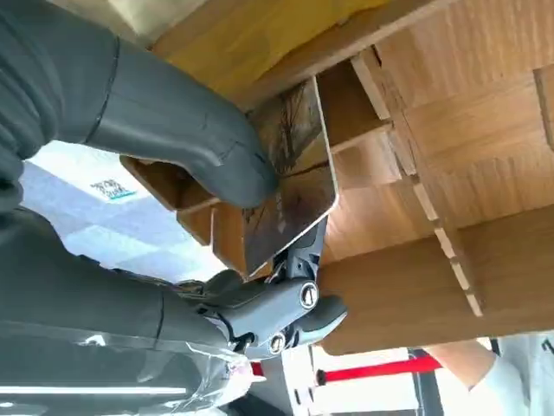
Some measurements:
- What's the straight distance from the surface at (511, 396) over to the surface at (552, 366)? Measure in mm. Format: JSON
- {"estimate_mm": 92}
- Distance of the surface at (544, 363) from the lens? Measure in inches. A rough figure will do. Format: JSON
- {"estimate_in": 26}
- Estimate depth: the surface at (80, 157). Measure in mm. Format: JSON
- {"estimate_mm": 216}
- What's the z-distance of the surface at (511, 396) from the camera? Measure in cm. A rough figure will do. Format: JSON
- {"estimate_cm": 67}
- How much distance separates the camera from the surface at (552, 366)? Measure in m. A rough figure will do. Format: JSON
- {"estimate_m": 0.66}
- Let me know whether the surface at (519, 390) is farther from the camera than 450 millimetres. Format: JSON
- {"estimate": true}
